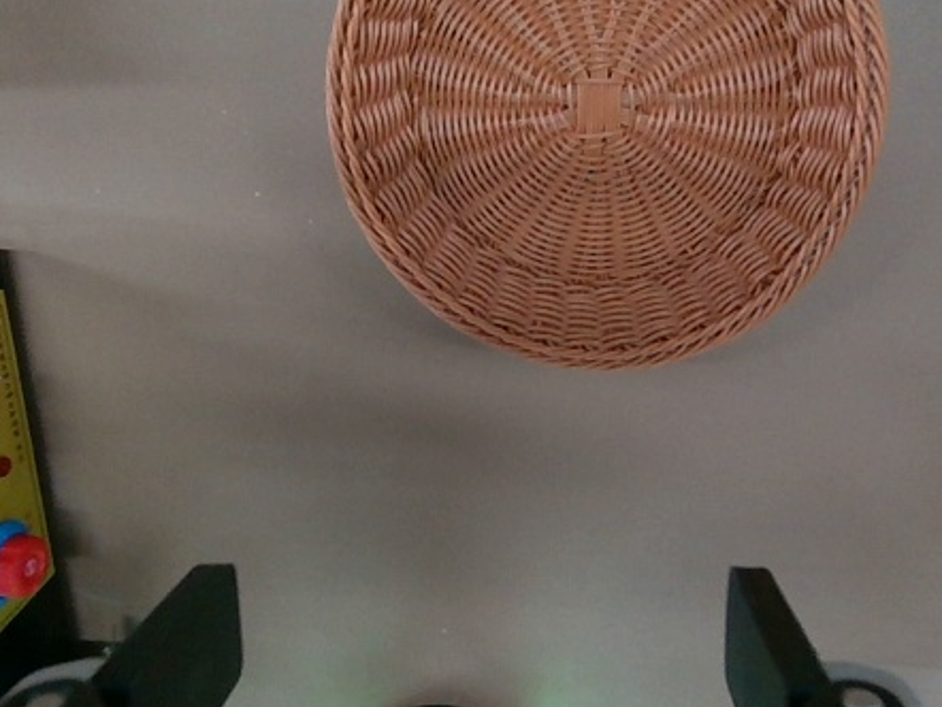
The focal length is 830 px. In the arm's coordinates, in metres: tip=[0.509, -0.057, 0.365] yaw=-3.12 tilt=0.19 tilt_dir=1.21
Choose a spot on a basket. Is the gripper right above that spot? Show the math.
Basket: at (610, 47)
Going straight down, the gripper lands at: (569, 200)
Offset right in the picture ≈ 0.023 m
Offset up in the picture ≈ 0.088 m
Picture right, in the arm's axes = (cos(yaw), sin(yaw)) = (cos(-3.12), sin(-3.12)) = (-1.000, -0.022)
Picture up, in the arm's axes = (-sin(yaw), cos(yaw)) = (0.022, -1.000)
Move = offset right × picture right + offset up × picture up = 0.023 × (-1.000, -0.022) + 0.088 × (0.022, -1.000) = (-0.021, -0.089) m
Goal = tip + move = (0.509, -0.057) + (-0.021, -0.089) = (0.488, -0.146) m
Length of the move = √((-0.021)² + (-0.089)²) = 0.091 m
Lined up (within 0.02 m)? 0.091 ≥ 0.02, so no
